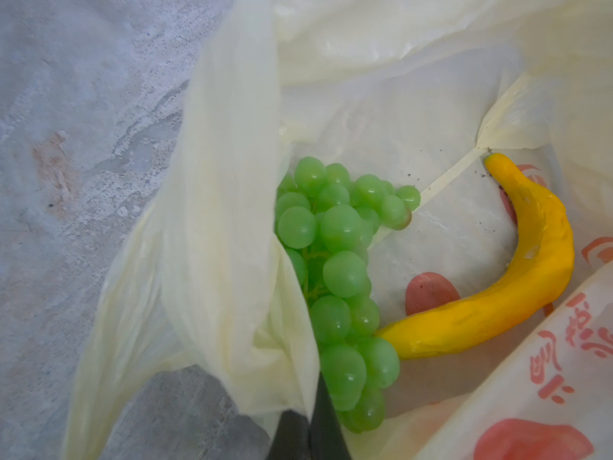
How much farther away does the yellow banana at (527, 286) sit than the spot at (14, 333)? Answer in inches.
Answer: 1.0 inches.
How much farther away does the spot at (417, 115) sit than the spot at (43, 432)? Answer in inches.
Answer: 4.0 inches.
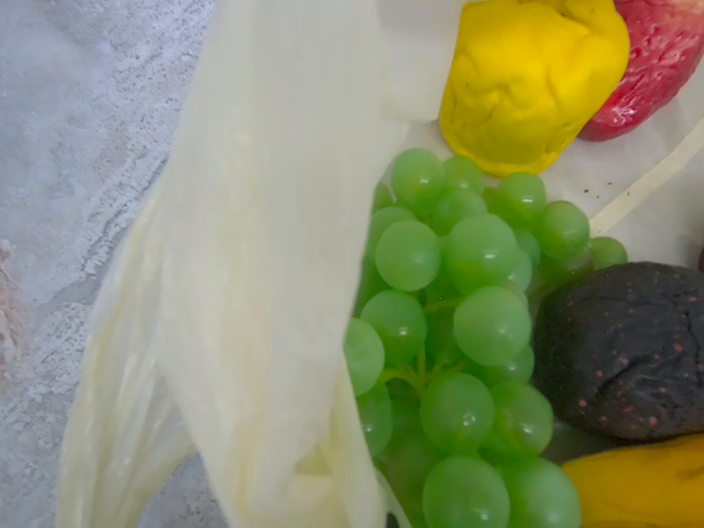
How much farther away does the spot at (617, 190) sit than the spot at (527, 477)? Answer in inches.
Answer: 3.7 inches.
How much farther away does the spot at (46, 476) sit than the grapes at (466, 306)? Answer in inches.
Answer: 1.7 inches.
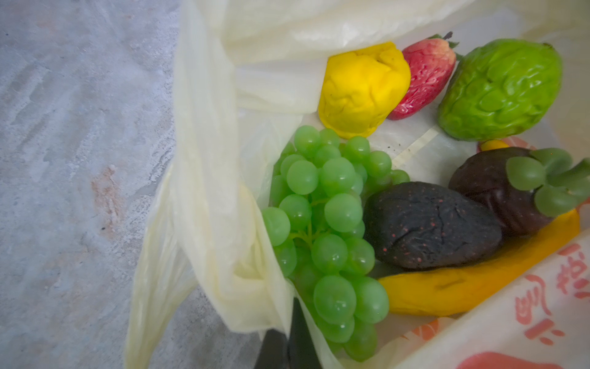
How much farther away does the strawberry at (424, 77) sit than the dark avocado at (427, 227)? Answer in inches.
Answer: 2.2 inches.
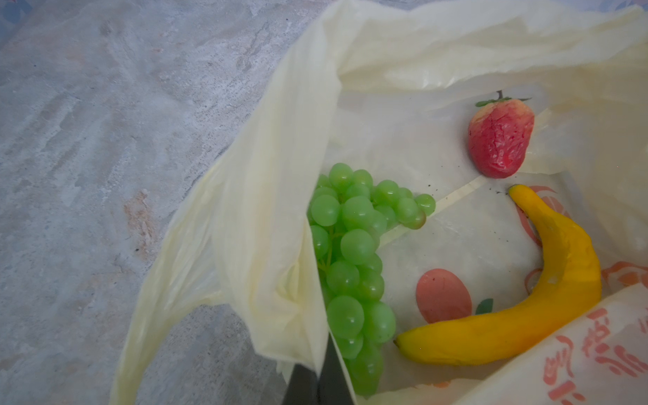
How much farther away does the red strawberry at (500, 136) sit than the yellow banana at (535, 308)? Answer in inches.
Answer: 2.2 inches.
